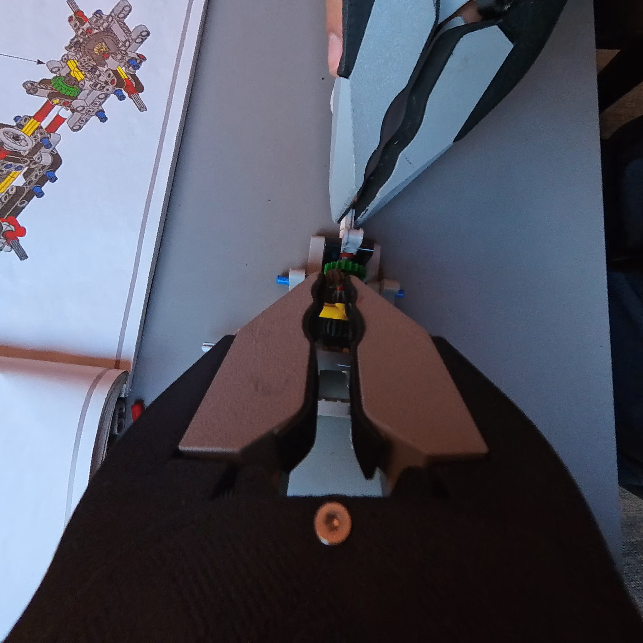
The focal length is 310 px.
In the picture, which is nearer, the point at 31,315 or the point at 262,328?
the point at 262,328

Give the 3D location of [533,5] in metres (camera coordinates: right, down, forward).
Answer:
(0.084, -0.126, 0.113)

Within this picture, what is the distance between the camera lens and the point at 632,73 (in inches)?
13.08

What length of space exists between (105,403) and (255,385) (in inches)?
4.14

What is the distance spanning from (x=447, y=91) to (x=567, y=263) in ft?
0.475

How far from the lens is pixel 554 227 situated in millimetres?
199

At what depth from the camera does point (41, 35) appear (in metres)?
0.167

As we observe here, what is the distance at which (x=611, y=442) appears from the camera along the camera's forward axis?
19.5 cm

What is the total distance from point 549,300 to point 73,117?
0.298 metres

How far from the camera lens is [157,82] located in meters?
0.172

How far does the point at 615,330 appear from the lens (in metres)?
0.232

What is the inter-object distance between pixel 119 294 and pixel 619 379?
36.2 cm

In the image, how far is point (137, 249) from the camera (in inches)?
6.59

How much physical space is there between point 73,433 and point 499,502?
166 mm

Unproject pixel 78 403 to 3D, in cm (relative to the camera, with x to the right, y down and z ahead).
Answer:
(-10.6, 3.6, 14.5)

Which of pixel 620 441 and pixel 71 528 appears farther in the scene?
pixel 620 441

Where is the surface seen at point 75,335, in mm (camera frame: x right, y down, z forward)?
(-123, 6, 163)

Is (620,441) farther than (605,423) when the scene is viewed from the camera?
Yes

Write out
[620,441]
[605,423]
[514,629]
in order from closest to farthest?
[514,629] < [605,423] < [620,441]

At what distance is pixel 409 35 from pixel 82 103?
0.171m

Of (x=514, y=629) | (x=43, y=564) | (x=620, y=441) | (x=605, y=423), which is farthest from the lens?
(x=620, y=441)

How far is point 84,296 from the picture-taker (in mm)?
164

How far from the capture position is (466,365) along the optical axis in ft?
0.275
